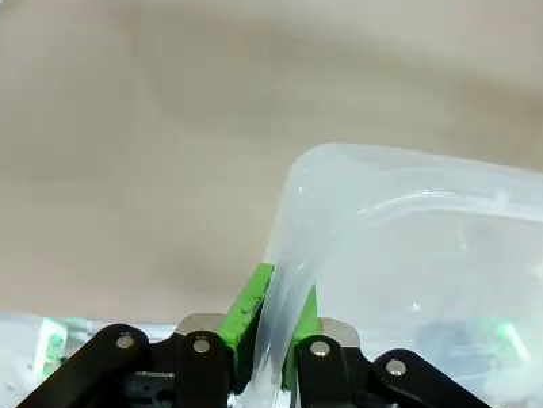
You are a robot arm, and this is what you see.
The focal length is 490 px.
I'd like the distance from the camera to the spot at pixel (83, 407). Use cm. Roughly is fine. 9 centimeters
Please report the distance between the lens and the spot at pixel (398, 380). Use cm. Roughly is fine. 10 centimeters
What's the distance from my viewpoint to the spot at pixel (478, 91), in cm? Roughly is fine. 36 centimeters
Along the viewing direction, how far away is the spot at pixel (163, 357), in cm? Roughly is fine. 11 centimeters
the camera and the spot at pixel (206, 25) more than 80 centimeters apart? Nope
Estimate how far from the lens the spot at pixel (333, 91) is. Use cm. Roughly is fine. 34 centimeters
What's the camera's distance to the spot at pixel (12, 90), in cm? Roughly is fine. 30 centimeters
